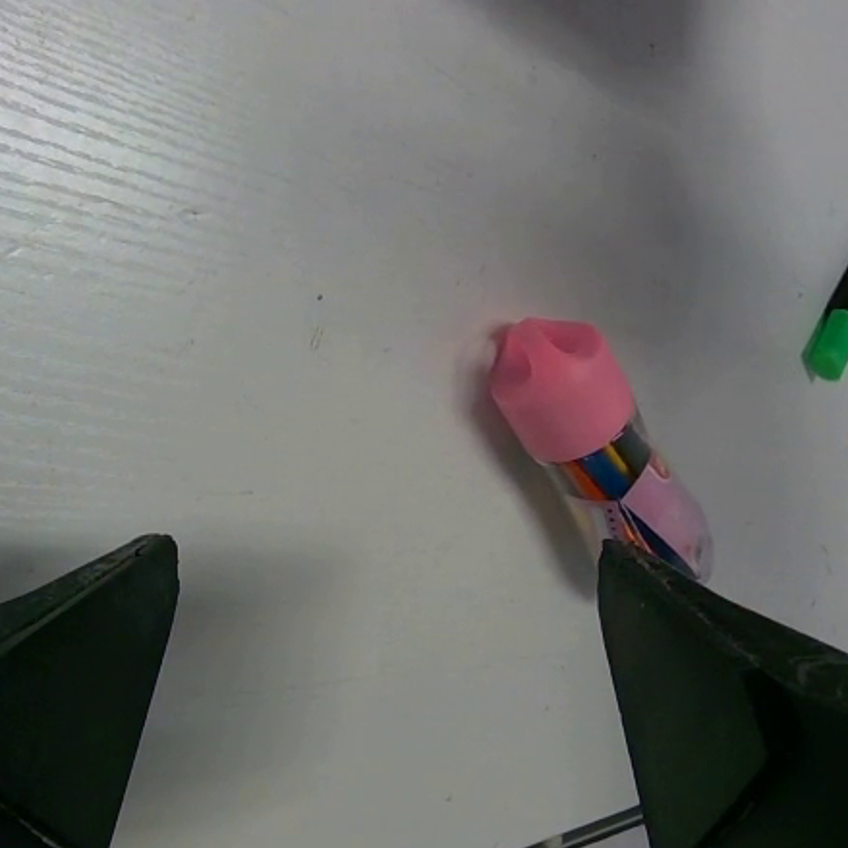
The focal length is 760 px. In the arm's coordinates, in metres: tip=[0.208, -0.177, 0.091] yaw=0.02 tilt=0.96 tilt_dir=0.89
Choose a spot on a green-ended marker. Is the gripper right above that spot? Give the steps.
Green-ended marker: at (843, 319)
Spot straight below the gripper: (199, 488)
Gap right in the image ≈ 0.378 m
Gap up in the image ≈ 0.042 m
Image right, in the arm's axes = (cos(yaw), sin(yaw)) = (cos(0.02), sin(0.02)) = (1.000, 0.020)
Image up, in the arm's axes = (-sin(yaw), cos(yaw)) = (-0.020, 1.000)
Move = gap right × image right + gap up × image up = 0.378 × (1.000, 0.020) + 0.042 × (-0.020, 1.000) = (0.377, 0.050) m
New position = tip + move = (0.208, -0.177) + (0.377, 0.050) = (0.585, -0.127) m
Distance to move = √(0.377² + 0.050²) = 0.380 m
Lined up (within 0.02 m)? 0.380 ≥ 0.02, so no
